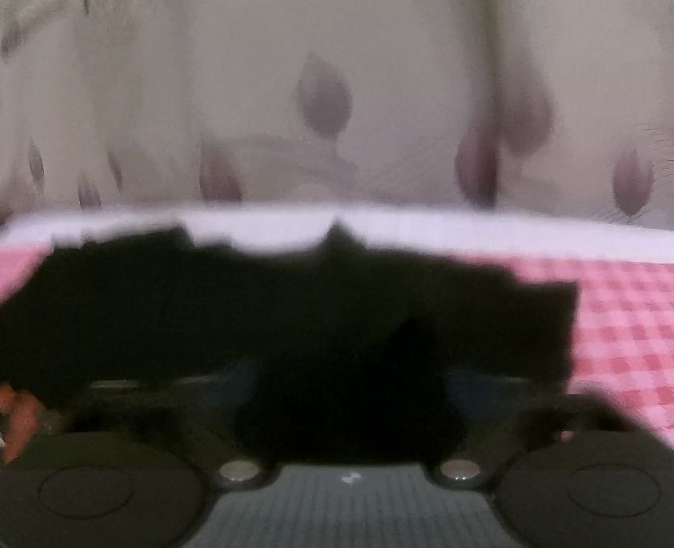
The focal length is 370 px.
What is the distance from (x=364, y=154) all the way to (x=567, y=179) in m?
0.174

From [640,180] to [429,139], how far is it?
195mm

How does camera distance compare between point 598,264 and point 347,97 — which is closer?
point 598,264

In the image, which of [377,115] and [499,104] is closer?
[499,104]

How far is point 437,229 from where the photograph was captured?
28.7 cm

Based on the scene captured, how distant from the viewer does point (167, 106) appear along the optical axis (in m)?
0.329

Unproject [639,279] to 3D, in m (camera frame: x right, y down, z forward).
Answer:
(0.215, 0.005, 0.202)

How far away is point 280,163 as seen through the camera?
1.125 ft

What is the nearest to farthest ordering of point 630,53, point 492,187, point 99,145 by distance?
point 630,53, point 492,187, point 99,145

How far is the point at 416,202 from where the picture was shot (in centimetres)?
32.5

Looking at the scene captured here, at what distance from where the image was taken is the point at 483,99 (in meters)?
0.252

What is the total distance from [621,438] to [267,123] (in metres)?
0.341

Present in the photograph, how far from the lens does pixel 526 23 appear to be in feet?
0.580

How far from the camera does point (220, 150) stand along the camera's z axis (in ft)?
1.147

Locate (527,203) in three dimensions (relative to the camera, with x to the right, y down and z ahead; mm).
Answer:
(155, -58, 273)

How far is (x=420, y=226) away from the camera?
29.2 cm

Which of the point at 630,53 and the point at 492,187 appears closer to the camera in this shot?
the point at 630,53

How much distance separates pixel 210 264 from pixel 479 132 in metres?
0.234

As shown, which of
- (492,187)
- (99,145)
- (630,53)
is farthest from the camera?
(99,145)

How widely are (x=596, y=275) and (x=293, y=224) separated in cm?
24.7

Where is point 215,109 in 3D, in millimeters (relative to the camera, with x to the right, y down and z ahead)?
(-119, -158, 323)

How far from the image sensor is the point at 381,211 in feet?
1.064

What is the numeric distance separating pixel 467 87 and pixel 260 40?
178 millimetres
